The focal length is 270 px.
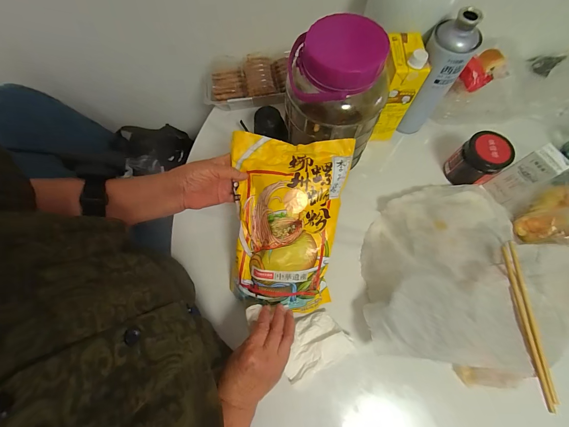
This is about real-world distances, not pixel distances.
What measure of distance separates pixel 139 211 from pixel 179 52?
0.469 m

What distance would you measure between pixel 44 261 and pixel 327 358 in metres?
0.417

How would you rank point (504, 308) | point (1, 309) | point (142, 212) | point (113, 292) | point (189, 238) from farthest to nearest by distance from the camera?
point (189, 238) > point (504, 308) > point (142, 212) > point (113, 292) > point (1, 309)

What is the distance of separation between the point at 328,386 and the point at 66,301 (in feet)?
1.459

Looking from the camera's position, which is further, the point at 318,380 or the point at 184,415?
the point at 318,380

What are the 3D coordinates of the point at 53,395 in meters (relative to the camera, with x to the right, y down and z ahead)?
(-0.126, 0.100, 0.149)

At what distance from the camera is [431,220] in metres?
0.515

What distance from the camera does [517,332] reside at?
42.5 cm

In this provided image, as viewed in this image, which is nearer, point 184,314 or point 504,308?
point 184,314

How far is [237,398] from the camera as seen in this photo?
350 mm

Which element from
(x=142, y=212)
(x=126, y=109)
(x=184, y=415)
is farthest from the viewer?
(x=126, y=109)

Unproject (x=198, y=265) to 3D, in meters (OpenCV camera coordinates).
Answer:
(-0.202, 0.122, 0.639)

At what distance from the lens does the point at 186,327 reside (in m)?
0.258

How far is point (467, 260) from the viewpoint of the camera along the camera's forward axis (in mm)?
481

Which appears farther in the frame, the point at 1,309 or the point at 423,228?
the point at 423,228

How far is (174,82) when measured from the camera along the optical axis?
2.469ft

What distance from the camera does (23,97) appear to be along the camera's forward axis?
703 mm

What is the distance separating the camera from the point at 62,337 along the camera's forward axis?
16.2 centimetres

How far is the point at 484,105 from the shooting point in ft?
1.938

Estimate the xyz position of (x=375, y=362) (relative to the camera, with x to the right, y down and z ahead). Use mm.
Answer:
(163, 267, 489)

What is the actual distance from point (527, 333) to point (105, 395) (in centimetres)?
55.2

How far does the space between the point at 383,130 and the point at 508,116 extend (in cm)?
27.8

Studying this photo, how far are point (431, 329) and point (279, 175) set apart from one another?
13.22 inches
